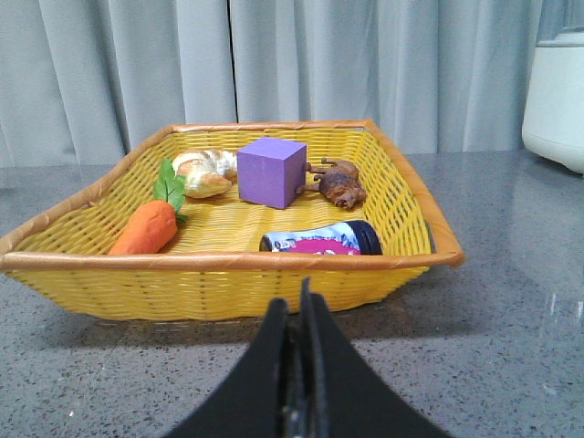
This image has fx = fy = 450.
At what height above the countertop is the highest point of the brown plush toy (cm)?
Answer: 4.5
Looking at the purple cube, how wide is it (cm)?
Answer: 7.7
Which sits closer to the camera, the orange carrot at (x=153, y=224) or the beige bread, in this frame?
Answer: orange carrot
